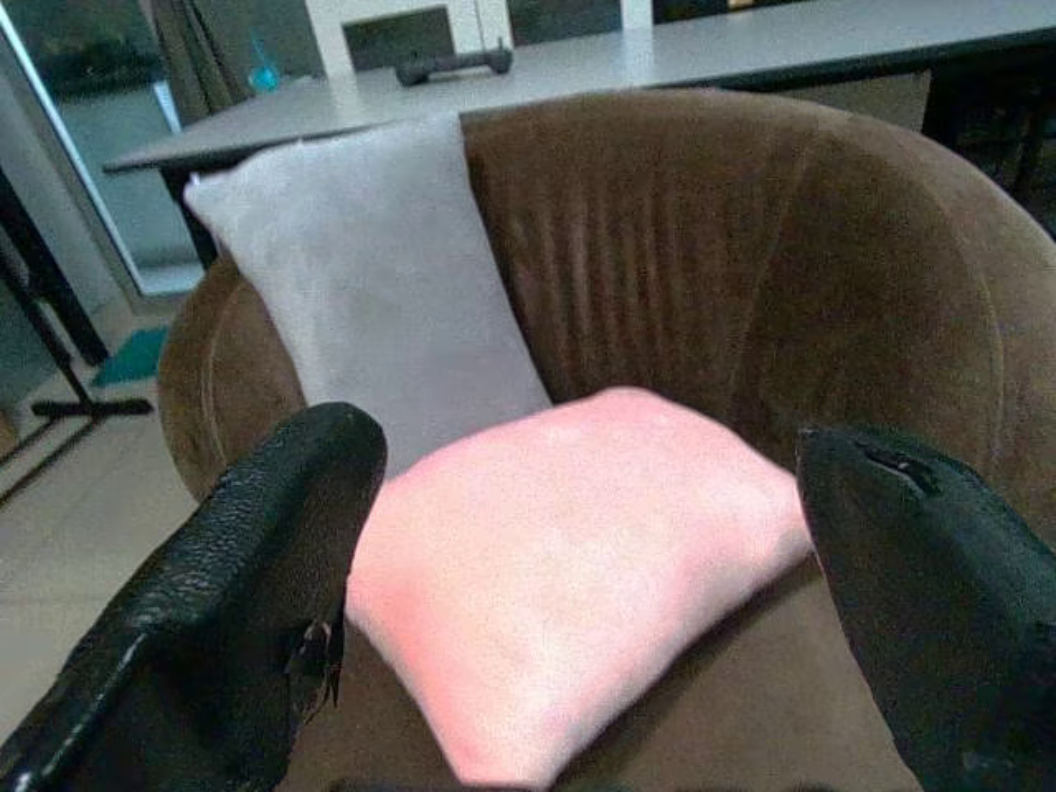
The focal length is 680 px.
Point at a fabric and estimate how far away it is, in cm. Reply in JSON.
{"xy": [357, 238], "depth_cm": 64.6}
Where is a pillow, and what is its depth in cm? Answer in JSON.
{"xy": [540, 565], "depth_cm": 48.9}
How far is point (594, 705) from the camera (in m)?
0.43
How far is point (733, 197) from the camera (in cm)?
69.4
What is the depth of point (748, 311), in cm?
69.8
